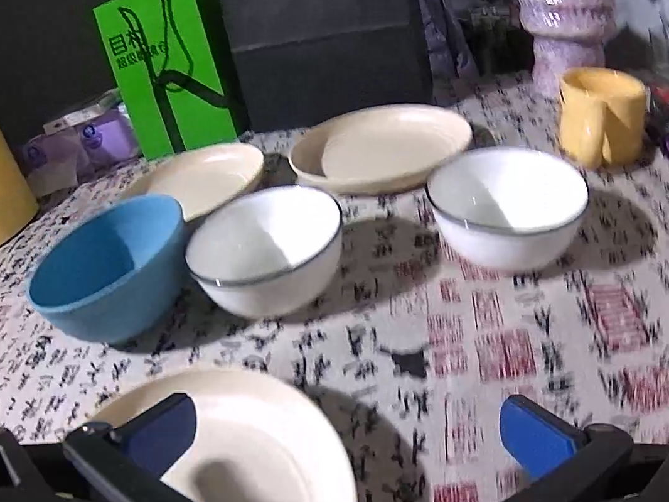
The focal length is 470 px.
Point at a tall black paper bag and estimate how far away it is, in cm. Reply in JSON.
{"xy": [318, 0], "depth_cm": 52.0}
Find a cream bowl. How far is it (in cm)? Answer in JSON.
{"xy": [510, 210], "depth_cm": 36.2}
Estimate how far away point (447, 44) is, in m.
1.139
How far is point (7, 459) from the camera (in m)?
0.065
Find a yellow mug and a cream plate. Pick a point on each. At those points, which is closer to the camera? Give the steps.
Yellow mug: at (604, 105), depth ≈ 37.8 cm
Cream plate: at (381, 150), depth ≈ 53.3 cm
Depths: 37.8 < 53.3
Closer: yellow mug
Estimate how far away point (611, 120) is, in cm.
38.8
